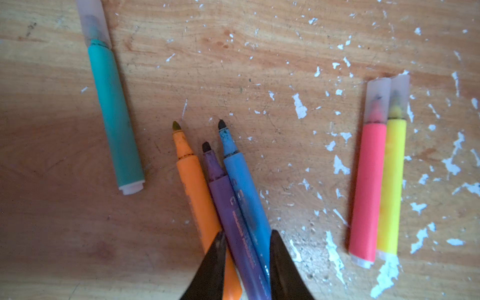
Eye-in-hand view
> Viewing this image upside down (turned, not mirrored), which side of the purple pen near [255, 283] is the yellow marker pen near [389, 218] on, right or left?
A: left
B: right
A
> If you reflected this image in a mirror held along its side edge, would the reflection show the purple pen near [255, 283] to the left or right of the yellow marker pen near [389, 218]?
A: left
B: right
B
> If the items were listed from top to bottom as they appear in the image, would the yellow marker pen near [389, 218] come after the purple pen near [255, 283]?
A: no
B: yes
A
